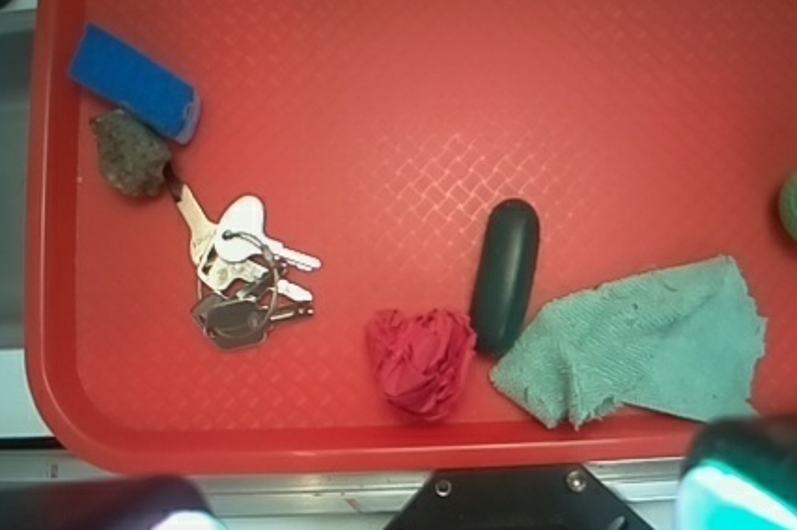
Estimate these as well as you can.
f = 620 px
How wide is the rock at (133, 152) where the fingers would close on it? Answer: about 3.3 centimetres
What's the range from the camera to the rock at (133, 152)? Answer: about 26.9 centimetres
